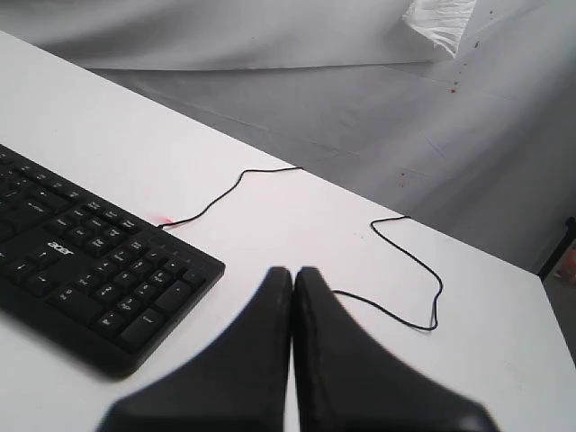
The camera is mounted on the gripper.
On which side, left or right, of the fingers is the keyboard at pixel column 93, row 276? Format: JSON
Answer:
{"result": "left"}
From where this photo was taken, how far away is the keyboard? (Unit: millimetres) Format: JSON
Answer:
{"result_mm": 340}
